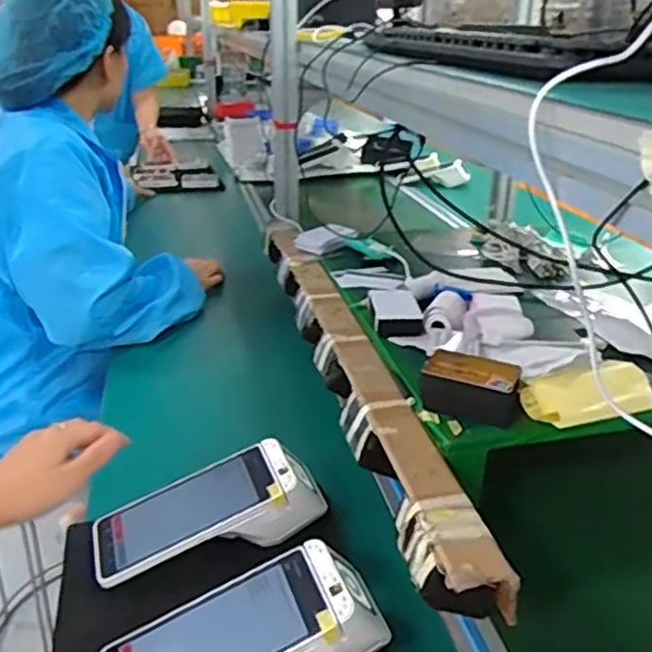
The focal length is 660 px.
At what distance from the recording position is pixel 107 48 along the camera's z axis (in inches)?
38.64

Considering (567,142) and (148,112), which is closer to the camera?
(567,142)

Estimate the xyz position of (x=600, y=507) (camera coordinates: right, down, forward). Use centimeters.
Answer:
(30.9, 20.4, 74.4)

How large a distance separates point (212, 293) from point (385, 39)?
0.605 m

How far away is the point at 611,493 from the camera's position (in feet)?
2.427

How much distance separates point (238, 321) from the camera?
115.0 cm

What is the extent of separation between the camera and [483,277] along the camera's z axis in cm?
92.5

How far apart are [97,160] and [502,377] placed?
0.692 m

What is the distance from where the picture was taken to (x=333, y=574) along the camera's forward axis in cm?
50.8

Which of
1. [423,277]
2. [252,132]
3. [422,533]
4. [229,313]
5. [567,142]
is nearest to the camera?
[567,142]

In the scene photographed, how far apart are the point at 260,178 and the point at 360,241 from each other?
92.6cm

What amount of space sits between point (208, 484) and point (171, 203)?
4.194 feet

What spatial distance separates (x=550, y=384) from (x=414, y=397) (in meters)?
0.131

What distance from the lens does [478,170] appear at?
1789 mm

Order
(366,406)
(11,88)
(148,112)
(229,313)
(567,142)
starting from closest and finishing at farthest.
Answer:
(567,142) < (366,406) < (11,88) < (229,313) < (148,112)

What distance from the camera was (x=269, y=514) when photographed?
0.595 meters

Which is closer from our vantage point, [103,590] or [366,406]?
[103,590]

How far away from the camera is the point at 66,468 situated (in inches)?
20.42

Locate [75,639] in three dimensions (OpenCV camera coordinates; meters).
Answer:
(-0.196, 0.245, 0.528)

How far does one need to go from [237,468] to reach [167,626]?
160 mm

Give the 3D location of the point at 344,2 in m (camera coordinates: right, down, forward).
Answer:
(0.037, -0.650, 1.296)

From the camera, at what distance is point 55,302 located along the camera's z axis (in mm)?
953

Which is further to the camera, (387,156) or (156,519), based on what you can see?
(387,156)
